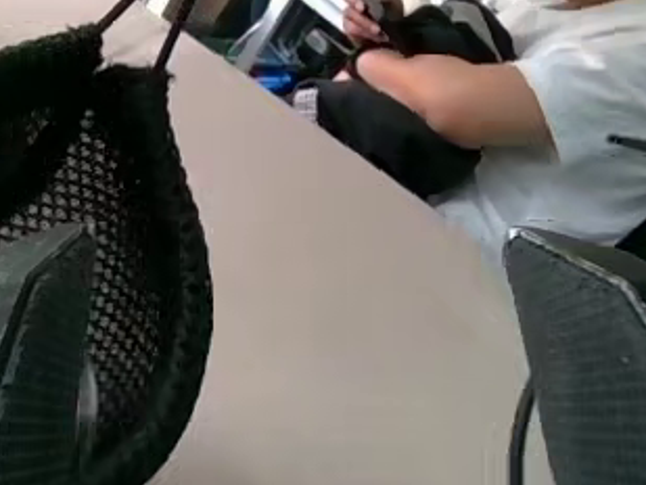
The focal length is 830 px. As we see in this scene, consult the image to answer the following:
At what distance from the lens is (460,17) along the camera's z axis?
40.73 inches

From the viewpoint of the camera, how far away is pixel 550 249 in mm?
97

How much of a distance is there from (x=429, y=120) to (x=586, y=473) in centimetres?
89.7

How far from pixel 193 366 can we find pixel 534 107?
2.749ft

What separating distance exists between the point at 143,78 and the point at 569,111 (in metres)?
0.83

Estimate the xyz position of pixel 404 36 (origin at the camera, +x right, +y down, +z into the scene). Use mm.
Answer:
(98, -253, 1023)

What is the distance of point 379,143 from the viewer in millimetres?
969

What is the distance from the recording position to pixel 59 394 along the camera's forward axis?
80 millimetres

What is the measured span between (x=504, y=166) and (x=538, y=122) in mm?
69

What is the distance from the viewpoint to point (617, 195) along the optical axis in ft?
3.28

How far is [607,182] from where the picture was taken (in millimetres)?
988

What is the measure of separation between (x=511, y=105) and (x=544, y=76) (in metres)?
0.05

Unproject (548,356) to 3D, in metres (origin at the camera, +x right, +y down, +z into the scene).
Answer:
(0.025, 0.013, 0.099)

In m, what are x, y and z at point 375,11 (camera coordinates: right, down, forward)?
(0.062, -0.280, 1.003)

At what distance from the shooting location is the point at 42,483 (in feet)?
0.24

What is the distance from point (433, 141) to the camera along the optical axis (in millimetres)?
975

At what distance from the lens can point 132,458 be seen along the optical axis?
15.4 centimetres
